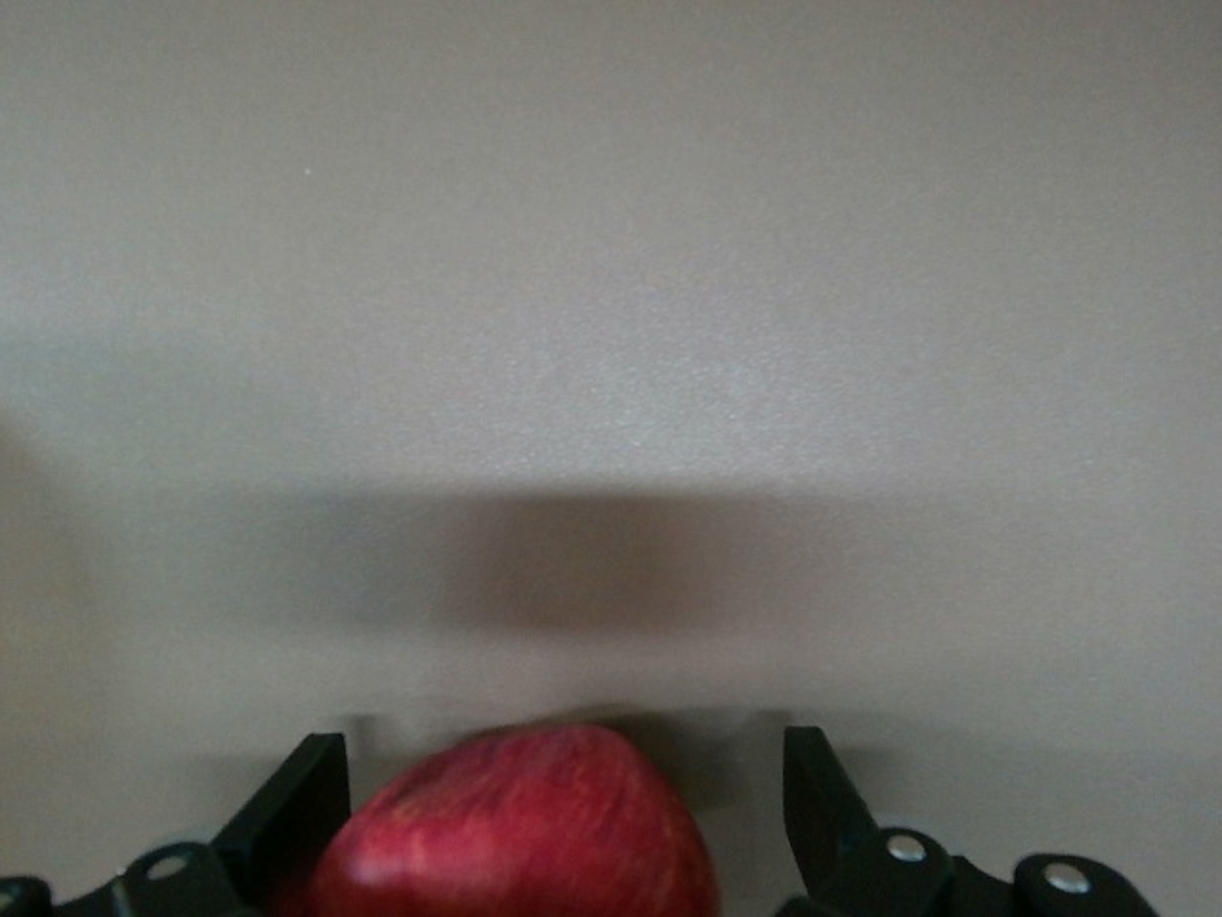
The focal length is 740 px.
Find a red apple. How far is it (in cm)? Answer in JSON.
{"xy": [554, 820], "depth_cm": 11.3}
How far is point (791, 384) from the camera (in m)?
0.154
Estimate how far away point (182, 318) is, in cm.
15.7
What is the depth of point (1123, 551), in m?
0.152
